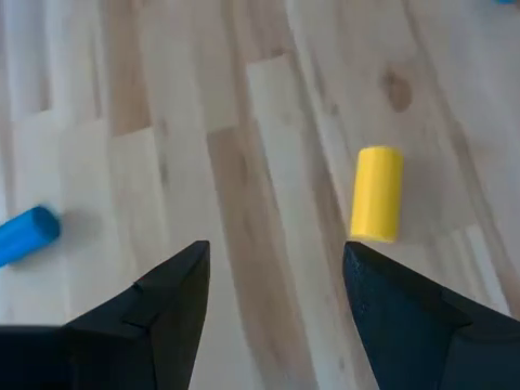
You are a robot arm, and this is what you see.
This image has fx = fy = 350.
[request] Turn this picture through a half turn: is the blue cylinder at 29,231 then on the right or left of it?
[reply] right
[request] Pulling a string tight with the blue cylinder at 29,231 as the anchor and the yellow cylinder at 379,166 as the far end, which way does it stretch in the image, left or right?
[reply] right
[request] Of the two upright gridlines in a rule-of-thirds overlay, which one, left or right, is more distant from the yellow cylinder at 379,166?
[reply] left
